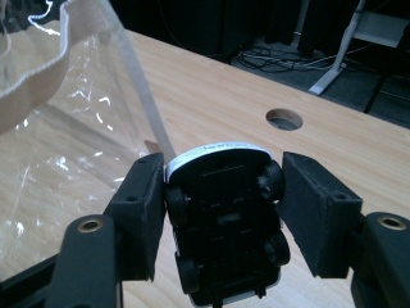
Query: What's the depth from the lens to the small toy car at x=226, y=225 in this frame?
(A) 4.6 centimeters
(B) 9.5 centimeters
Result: (B)
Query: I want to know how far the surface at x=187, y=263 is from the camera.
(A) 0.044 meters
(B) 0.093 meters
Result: (B)
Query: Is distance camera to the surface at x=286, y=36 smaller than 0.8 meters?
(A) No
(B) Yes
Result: (A)
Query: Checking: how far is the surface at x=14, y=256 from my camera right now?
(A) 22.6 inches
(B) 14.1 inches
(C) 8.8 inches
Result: (C)
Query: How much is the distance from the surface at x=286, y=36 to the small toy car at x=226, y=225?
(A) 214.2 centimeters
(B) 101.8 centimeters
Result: (A)
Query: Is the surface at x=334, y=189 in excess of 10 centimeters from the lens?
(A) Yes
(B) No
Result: (B)
